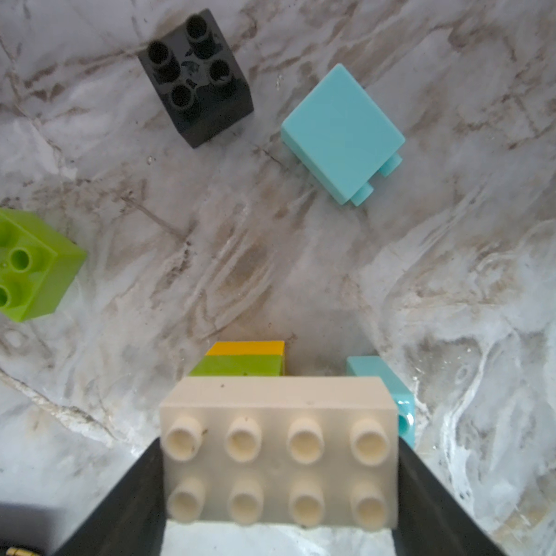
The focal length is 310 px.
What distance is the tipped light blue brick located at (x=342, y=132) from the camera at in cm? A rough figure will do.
roughly 12 cm

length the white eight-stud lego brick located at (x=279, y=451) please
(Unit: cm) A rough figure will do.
roughly 6 cm

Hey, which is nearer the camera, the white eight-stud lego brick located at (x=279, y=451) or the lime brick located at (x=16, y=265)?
the white eight-stud lego brick

